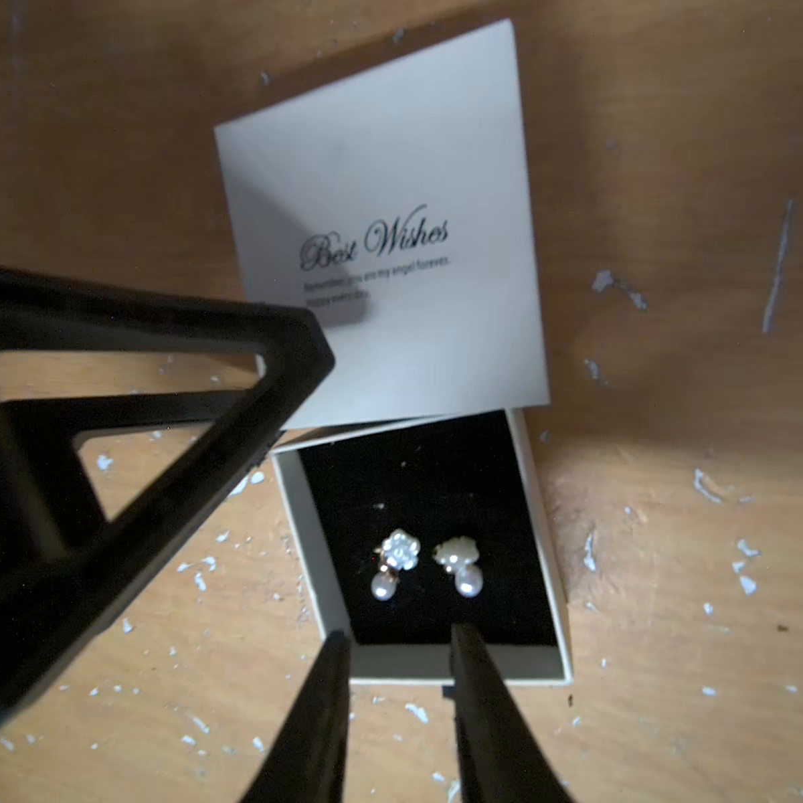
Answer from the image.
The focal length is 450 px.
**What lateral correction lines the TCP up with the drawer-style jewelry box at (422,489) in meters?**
Right 0.01 metres.

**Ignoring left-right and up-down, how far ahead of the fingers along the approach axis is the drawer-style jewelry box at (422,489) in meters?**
Around 0.05 metres.

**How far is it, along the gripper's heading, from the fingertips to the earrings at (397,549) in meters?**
Around 0.05 metres.

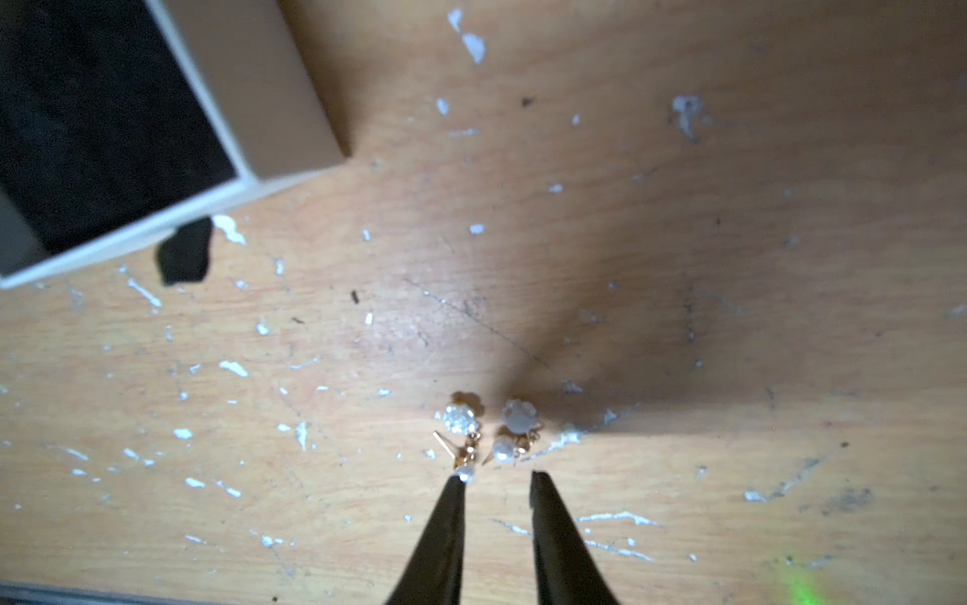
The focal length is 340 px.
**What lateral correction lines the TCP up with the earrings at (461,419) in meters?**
Left 0.01 metres.

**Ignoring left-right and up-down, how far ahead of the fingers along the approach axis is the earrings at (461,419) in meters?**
Around 0.02 metres.

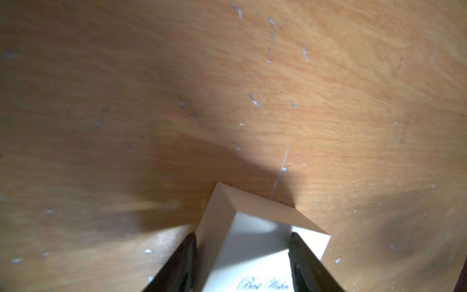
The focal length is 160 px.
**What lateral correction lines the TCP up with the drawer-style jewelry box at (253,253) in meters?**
Right 0.01 metres.

